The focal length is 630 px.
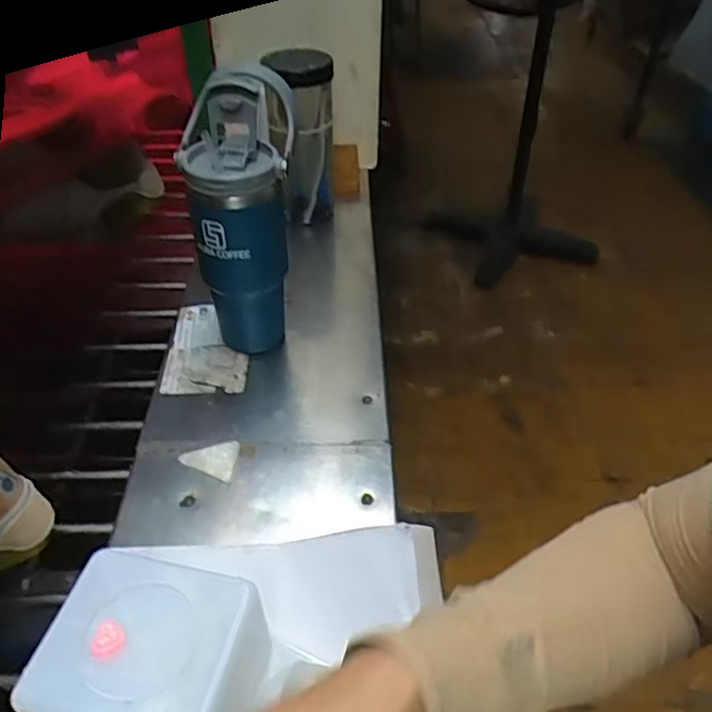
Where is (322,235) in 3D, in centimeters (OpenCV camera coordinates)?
(-4.7, -17.2, 90.1)

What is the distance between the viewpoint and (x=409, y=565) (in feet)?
1.50

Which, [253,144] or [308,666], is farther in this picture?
[253,144]

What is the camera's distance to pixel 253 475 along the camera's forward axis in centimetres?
56.6

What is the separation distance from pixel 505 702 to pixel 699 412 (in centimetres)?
166.6

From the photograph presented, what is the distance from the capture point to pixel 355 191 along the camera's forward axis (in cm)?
97.3

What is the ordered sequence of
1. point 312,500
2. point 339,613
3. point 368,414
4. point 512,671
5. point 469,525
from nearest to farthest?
1. point 512,671
2. point 339,613
3. point 312,500
4. point 368,414
5. point 469,525

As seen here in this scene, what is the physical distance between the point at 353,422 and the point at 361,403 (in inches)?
1.12

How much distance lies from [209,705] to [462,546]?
102.2 centimetres

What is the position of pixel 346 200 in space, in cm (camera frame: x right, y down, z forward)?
(-1.5, -23.9, 96.6)

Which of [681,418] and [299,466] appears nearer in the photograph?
[299,466]

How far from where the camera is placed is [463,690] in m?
0.23

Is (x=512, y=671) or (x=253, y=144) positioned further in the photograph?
(x=253, y=144)

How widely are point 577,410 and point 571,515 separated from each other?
483mm

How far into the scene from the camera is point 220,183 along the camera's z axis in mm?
551

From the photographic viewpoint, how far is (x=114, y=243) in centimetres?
93.7

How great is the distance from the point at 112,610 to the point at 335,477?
241 mm

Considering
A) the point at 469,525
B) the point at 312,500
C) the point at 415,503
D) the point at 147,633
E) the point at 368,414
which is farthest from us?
the point at 415,503

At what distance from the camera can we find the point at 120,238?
93.6cm

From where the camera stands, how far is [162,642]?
0.35 m

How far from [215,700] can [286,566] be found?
16.2 cm

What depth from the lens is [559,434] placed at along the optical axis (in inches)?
68.76

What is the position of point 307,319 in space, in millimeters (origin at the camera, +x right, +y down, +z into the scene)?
(-78, -58, 1006)
